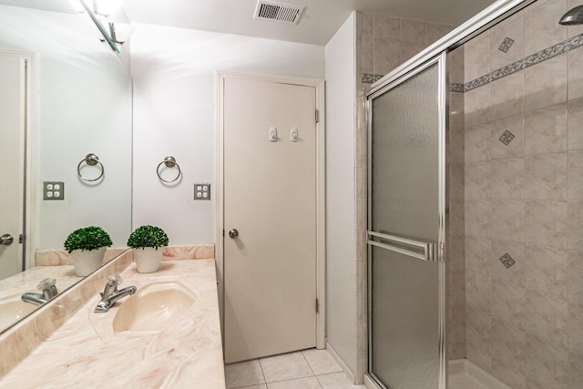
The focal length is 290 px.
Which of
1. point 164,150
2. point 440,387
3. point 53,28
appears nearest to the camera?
point 53,28

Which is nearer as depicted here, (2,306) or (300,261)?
(2,306)

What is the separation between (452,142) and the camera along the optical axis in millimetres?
2035

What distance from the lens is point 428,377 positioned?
1.34 meters

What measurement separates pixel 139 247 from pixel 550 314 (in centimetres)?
228

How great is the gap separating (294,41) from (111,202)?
169cm

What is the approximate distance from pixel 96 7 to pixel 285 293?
6.71ft

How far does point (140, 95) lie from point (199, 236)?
1046 millimetres

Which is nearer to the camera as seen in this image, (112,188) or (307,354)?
(112,188)

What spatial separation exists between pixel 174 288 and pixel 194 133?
1.09 meters

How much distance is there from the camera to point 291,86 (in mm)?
2184

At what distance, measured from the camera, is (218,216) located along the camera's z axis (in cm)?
205

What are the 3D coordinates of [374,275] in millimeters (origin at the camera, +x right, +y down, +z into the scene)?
(518, 504, 1779)

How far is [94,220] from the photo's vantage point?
1.38 metres

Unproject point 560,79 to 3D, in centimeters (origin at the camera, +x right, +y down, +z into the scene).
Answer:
(140, -60, 149)

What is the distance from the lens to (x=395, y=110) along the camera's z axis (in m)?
1.58

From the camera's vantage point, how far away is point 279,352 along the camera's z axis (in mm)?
2156

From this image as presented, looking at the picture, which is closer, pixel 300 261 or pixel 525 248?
pixel 525 248

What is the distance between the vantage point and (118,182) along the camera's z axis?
5.61ft

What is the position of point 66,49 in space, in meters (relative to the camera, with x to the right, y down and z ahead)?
(-0.91, -0.59, 1.16)

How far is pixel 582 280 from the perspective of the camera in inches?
55.2

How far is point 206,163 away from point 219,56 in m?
0.79

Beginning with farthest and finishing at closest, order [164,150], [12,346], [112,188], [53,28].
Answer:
1. [164,150]
2. [112,188]
3. [53,28]
4. [12,346]
